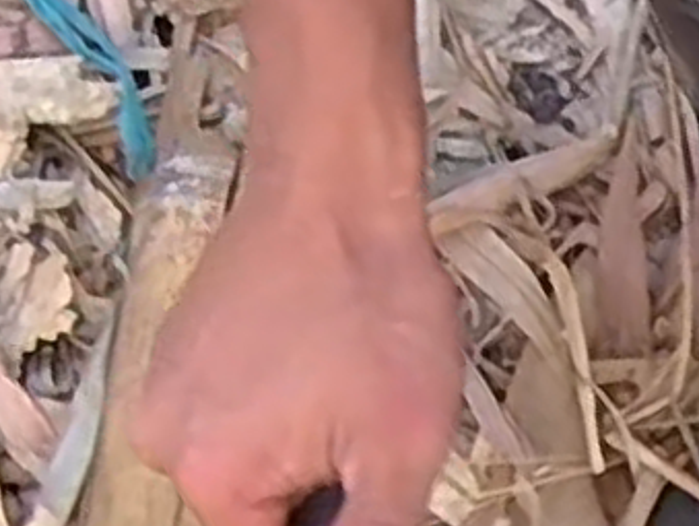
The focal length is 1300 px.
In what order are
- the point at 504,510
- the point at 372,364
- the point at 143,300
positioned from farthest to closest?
the point at 143,300 → the point at 504,510 → the point at 372,364

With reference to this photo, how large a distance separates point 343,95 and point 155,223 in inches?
9.64

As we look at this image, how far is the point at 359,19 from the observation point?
13.28 inches

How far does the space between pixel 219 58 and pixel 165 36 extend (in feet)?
0.096

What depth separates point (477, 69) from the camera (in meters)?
0.611

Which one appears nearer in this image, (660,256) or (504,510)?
(504,510)

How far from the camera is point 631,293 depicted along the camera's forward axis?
1.798ft

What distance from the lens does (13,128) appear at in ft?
1.882

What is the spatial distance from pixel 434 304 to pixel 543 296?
0.732 feet

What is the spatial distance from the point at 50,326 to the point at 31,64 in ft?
0.431

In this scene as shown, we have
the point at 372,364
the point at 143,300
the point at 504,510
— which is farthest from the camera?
the point at 143,300

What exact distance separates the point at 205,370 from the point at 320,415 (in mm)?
35

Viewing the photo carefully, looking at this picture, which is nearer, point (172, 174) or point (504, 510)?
point (504, 510)

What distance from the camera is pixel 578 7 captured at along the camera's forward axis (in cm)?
61.6

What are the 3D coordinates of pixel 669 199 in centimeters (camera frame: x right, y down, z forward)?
(14.2, -2.9, 57.8)

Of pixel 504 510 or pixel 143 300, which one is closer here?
pixel 504 510

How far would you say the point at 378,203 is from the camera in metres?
0.334

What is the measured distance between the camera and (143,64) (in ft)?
2.013

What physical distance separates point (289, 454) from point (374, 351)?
0.109ft

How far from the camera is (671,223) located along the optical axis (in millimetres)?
579

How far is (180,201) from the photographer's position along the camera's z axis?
56.4 centimetres

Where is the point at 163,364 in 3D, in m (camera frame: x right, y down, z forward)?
(-0.051, 0.027, 0.356)

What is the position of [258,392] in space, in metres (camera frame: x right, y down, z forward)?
(-0.023, 0.032, 0.326)
